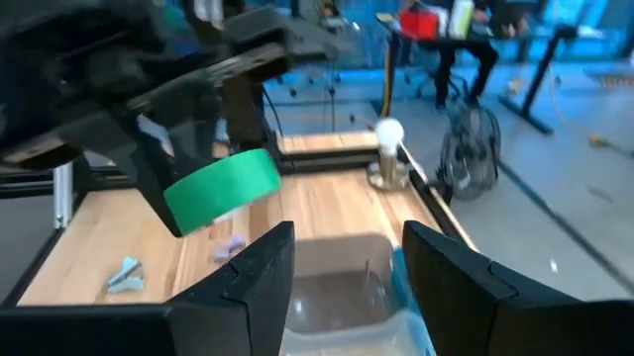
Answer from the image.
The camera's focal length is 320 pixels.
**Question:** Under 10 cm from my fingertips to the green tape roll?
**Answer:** yes

